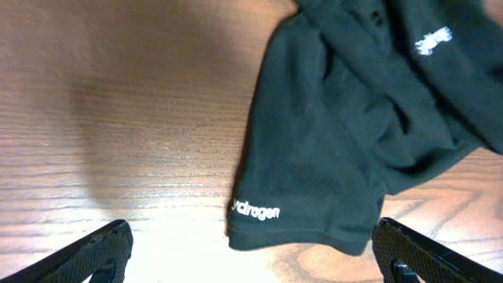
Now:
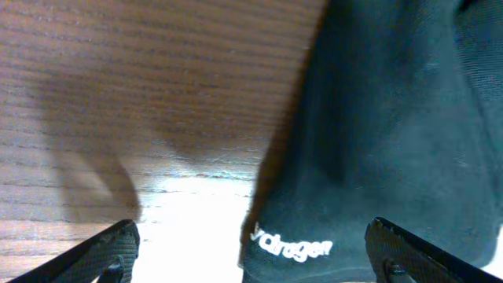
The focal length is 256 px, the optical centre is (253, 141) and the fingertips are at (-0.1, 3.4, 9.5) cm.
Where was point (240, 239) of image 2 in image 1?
[225, 215]
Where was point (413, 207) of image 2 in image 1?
[322, 183]
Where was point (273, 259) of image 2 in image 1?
[246, 218]
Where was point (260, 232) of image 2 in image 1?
[237, 202]
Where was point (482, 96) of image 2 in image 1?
[343, 119]
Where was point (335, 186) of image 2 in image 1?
[275, 175]
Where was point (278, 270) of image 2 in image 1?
[249, 225]
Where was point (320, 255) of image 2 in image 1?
[273, 217]
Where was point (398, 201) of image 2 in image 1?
[313, 181]
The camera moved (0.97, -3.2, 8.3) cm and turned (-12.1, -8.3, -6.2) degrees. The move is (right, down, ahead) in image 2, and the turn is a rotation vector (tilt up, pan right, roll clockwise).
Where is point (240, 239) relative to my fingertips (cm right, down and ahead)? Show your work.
In image 1: (225, 215)
Lens distortion: small
Corrected for the turn = (225, 215) rotated by (12.1, 8.3, 6.2) degrees = (258, 157)
Shift in y = 157 - 239 = -82 px
Pixels from centre = 157 - 141 = 16 px
Depth = (focal length · move down - pixels from centre · move ahead) / shift = (256 · (-3.2) - 16 · 8.3) / (-82) = (-819.2 - 132.8) / (-82) = -952 / (-82) = 11.6 cm
Right of the camera = (x - centre x) · depth / focal length = (240 - 253) · 11.6 / 256 = -0.6 cm
Down from the camera = (y - centre y) · depth / focal length = (239 - 141) · 11.6 / 256 = 4.4 cm
From the fingertips = (right, down, depth) - fingertips = (-0.6, 4.4, 11.6) - (-0.1, 3.4, 9.5) = (-0.5, 1.0, 2.1) cm
Is that point where the fingertips would close? no
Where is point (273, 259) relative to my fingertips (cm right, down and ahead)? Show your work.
In image 1: (246, 218)
Lens distortion: small
Corrected for the turn = (246, 218) rotated by (12.1, 8.3, 6.2) degrees = (278, 163)
Shift in y = 163 - 259 = -96 px
Pixels from centre = 163 - 141 = 22 px
Depth = (focal length · move down - pixels from centre · move ahead) / shift = (256 · (-3.2) - 22 · 8.3) / (-96) = (-819.2 - 182.6) / (-96) = -1001.8 / (-96) = 10.4 cm
Right of the camera = (x - centre x) · depth / focal length = (273 - 253) · 10.4 / 256 = 0.8 cm
Down from the camera = (y - centre y) · depth / focal length = (259 - 141) · 10.4 / 256 = 4.8 cm
From the fingertips = (right, down, depth) - fingertips = (0.8, 4.8, 10.4) - (-0.1, 3.4, 9.5) = (0.9, 1.4, 0.9) cm
Is that point where the fingertips would close? maybe
